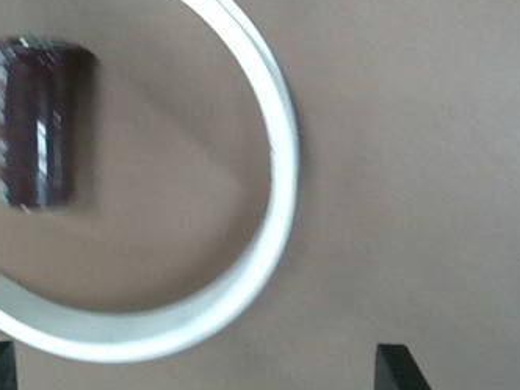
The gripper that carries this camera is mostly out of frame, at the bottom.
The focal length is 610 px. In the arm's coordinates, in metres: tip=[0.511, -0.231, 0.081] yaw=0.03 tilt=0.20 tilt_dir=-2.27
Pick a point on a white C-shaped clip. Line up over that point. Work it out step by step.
White C-shaped clip: pixel (265, 252)
Spot straight below the gripper: (235, 254)
Offset right in the picture ≈ 0.013 m
Offset up in the picture ≈ 0.009 m
Picture right, in the arm's axes = (cos(yaw), sin(yaw)) = (cos(0.03), sin(0.03)) = (1.000, 0.030)
Picture up, in the arm's axes = (-sin(yaw), cos(yaw)) = (-0.030, 1.000)
Move = offset right × picture right + offset up × picture up = 0.013 × (1.000, 0.030) + 0.009 × (-0.030, 1.000) = (0.013, 0.009) m
Goal = tip + move = (0.511, -0.231) + (0.013, 0.009) = (0.524, -0.222) m
Length of the move = √(0.013² + 0.009²) = 0.016 m
Lined up already (within 0.02 m)? 0.016 < 0.02, so yes
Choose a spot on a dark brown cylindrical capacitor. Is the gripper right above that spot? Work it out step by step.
Dark brown cylindrical capacitor: pixel (41, 124)
Spot straight below the gripper: (235, 254)
Offset right in the picture ≈ -0.068 m
Offset up in the picture ≈ 0.057 m
Picture right, in the arm's axes = (cos(yaw), sin(yaw)) = (cos(0.03), sin(0.03)) = (1.000, 0.030)
Picture up, in the arm's axes = (-sin(yaw), cos(yaw)) = (-0.030, 1.000)
Move = offset right × picture right + offset up × picture up = -0.068 × (1.000, 0.030) + 0.057 × (-0.030, 1.000) = (-0.070, 0.055) m
Goal = tip + move = (0.511, -0.231) + (-0.070, 0.055) = (0.441, -0.176) m
Length of the move = √((-0.070)² + 0.055²) = 0.089 m
Lined up (within 0.02 m)? 0.089 ≥ 0.02, so no
